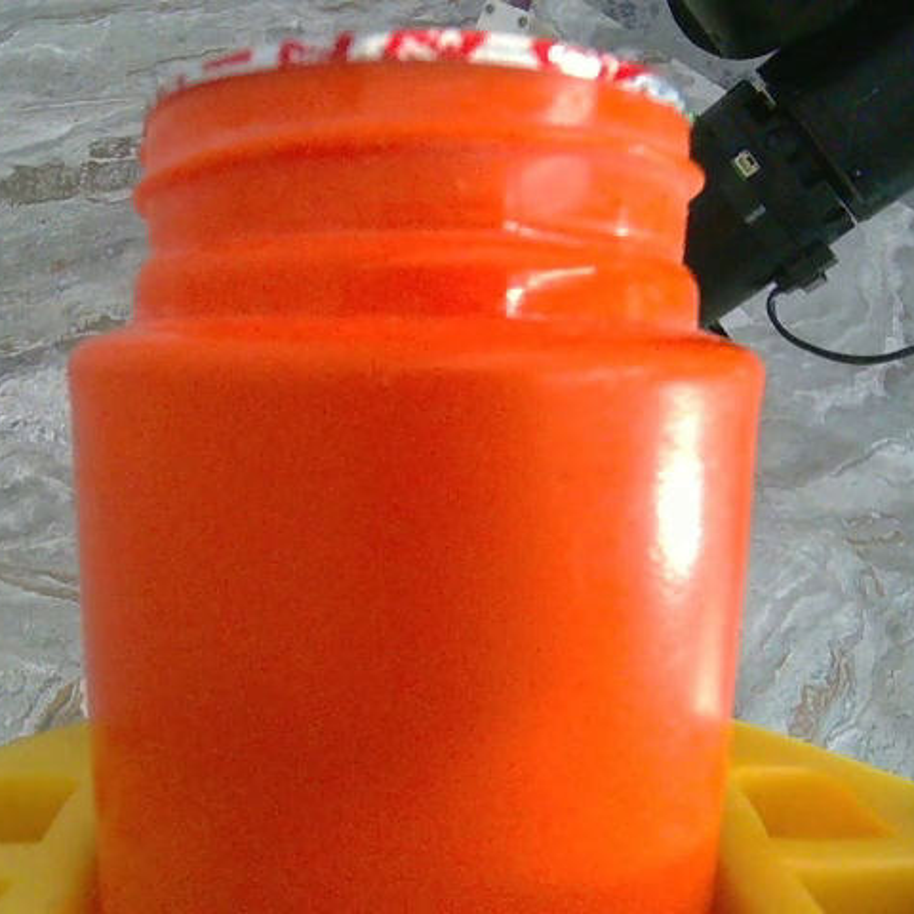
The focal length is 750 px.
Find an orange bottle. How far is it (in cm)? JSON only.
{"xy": [416, 433], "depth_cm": 4.4}
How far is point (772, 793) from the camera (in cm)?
6.6
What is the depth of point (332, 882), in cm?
4.8
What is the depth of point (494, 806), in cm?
4.8
